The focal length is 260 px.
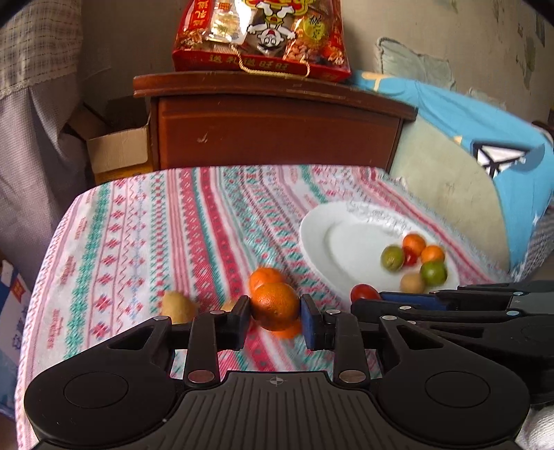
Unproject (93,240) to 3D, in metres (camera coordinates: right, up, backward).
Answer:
(-0.212, -0.001, -0.242)

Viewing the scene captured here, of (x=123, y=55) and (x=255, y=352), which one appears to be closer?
(x=255, y=352)

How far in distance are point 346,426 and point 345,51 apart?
658 millimetres

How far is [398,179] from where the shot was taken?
0.488 meters

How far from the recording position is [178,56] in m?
0.406

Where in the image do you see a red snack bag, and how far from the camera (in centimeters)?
(260, 38), 41.5 centimeters

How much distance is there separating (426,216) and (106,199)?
49.2 centimetres

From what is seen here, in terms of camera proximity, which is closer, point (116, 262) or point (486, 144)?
point (116, 262)

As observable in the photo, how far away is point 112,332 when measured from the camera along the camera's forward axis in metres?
0.166

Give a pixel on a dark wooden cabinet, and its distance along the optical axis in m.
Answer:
(277, 125), 0.362 m

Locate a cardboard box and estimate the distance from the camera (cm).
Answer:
(118, 152), 39.7 cm

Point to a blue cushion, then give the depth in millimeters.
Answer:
(485, 138), 294 millimeters

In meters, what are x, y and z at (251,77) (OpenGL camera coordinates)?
(-0.036, 0.214, -0.292)

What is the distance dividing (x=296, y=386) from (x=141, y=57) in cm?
78.7

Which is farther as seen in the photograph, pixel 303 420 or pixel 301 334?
pixel 301 334

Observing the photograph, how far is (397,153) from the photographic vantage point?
49.0 centimetres

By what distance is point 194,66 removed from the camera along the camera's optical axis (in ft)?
1.470

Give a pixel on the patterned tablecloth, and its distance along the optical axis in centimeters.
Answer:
(145,235), 26.4 centimeters

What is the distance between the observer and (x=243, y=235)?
287 mm

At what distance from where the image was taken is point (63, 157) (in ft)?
1.033

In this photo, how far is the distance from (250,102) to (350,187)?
8.44 inches

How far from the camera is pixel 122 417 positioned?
4.0cm
